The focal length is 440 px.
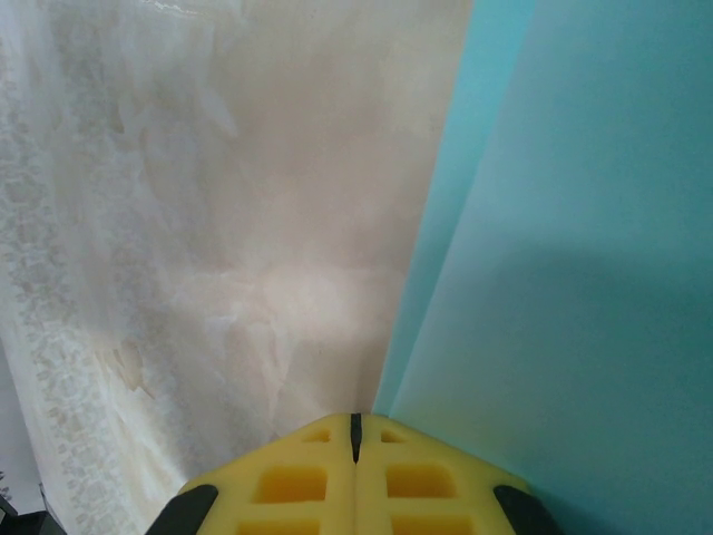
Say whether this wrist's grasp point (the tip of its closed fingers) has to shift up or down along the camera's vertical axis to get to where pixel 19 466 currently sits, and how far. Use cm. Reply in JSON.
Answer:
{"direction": "down", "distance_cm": 24.2}

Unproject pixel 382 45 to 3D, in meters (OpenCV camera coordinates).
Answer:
(0.004, -0.037, 0.071)

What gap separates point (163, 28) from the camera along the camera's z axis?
4.62 inches

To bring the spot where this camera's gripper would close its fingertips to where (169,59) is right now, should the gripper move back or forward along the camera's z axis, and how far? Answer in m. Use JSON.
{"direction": "forward", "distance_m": 0.025}

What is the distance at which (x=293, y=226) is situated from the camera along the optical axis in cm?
9.7

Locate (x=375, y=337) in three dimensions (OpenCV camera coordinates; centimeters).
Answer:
(0.4, 1.3, 8.7)

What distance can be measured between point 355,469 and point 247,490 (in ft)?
0.054

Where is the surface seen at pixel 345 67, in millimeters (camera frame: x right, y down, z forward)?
(-2, -36, 77)

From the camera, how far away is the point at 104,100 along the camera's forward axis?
156 millimetres

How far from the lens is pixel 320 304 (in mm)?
97

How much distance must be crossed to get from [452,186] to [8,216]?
39.9 cm

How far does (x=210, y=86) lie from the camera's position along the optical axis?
0.353 feet

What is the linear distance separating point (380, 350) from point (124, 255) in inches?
5.32

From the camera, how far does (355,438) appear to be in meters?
0.078

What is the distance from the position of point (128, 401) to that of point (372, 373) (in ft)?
0.591

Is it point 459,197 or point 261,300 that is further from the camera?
point 261,300

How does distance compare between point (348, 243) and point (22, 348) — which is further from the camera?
point (22, 348)

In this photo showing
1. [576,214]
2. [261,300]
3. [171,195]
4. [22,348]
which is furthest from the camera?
[22,348]

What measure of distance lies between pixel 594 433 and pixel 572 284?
21mm

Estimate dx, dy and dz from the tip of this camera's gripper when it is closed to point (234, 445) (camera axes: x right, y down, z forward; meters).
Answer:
(-0.041, 0.022, 0.051)

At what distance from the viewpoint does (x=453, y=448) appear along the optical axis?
0.075 meters

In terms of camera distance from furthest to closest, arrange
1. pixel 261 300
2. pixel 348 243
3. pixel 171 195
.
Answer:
pixel 171 195 > pixel 261 300 > pixel 348 243

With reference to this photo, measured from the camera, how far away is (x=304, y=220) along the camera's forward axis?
94mm

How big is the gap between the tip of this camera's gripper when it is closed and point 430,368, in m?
0.027

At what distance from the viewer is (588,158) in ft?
0.178

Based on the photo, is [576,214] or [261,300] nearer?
[576,214]

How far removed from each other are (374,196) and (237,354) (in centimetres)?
7.3
